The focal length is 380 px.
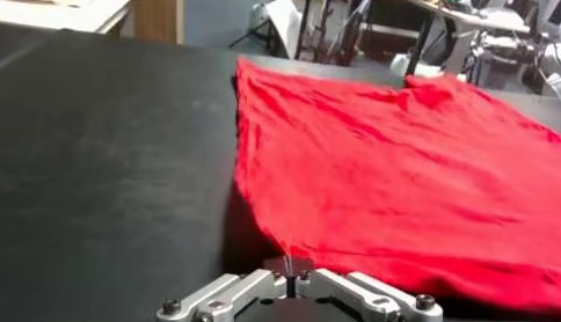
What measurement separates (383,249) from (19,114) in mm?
371

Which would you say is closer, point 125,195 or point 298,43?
point 125,195

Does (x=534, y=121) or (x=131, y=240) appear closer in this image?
(x=131, y=240)

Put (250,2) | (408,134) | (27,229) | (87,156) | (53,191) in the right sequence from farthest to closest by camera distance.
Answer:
1. (250,2)
2. (408,134)
3. (87,156)
4. (53,191)
5. (27,229)

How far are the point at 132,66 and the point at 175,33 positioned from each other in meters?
0.558

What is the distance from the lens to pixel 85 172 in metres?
0.317

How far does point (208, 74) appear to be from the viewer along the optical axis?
556mm

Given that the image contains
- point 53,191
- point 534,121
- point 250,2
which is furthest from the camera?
point 250,2

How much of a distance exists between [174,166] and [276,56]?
124.00 inches

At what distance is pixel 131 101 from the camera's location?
1.457 feet

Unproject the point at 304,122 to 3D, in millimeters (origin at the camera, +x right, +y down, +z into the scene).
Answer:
(27, -44, 443)

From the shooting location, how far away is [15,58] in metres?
0.489

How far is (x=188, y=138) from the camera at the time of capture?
0.395 meters

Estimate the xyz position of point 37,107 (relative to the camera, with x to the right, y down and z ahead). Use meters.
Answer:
(-0.256, -0.057, 0.395)

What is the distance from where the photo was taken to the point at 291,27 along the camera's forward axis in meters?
3.285

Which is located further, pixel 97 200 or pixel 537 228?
pixel 537 228

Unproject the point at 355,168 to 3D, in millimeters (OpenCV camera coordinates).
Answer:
(75, 8, 384)

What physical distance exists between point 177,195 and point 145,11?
0.978 meters

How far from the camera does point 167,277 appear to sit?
0.242 m

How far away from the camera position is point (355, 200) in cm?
33.4

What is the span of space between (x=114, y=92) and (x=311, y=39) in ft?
9.927

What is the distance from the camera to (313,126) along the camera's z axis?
17.33 inches

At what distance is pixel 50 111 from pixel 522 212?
481mm
